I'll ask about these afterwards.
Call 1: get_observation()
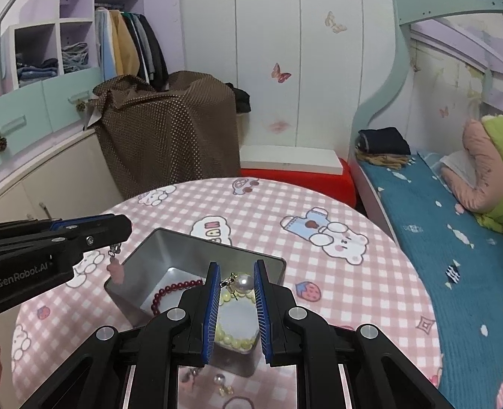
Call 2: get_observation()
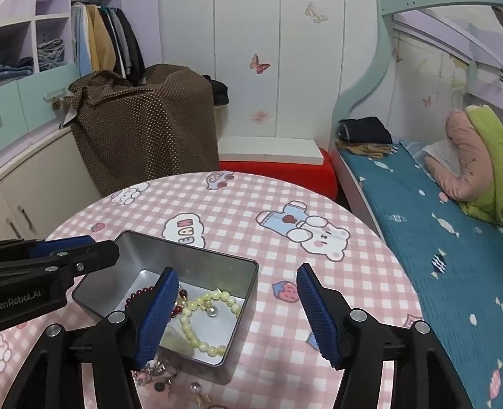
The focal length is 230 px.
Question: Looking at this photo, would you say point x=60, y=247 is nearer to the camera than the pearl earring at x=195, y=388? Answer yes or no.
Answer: Yes

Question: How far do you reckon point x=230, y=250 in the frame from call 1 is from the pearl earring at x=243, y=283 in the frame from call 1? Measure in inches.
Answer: Around 3.7 inches

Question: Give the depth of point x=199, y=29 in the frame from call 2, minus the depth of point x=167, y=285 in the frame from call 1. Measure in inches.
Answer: 34.7 inches

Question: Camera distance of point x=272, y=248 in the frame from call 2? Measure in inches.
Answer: Around 11.5 inches

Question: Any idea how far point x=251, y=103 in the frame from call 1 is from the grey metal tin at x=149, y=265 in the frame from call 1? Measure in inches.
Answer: Around 55.7 inches

